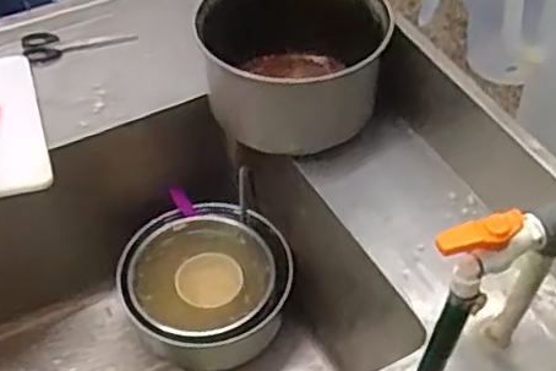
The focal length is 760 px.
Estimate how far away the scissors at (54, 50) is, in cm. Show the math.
Edge pixels: (22, 49), (138, 38)
True span parallel to the image plane ≈ 16.3 cm
Span in pixels = sqrt((138 - 22)^2 + (49 - 38)^2) = 117 px
Distance from the camera = focal length * true span / span in pixels = 760 * 16.3 / 117 = 105.9 cm
